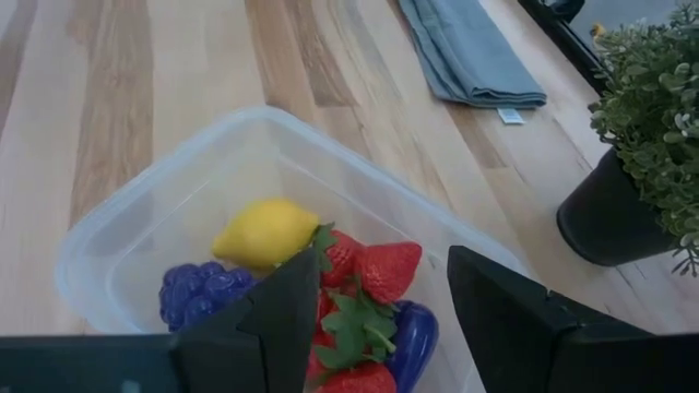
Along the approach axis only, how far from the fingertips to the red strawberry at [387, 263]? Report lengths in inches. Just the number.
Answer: 2.5
